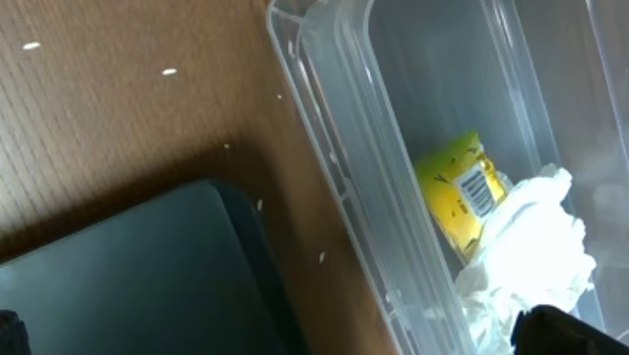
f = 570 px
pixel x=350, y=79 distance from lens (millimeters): 209
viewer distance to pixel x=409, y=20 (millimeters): 320
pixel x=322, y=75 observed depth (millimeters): 297
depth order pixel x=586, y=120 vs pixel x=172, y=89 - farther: pixel x=586, y=120
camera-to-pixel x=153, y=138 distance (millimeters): 287
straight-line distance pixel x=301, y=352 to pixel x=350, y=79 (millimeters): 192
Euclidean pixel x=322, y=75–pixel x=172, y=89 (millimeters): 79
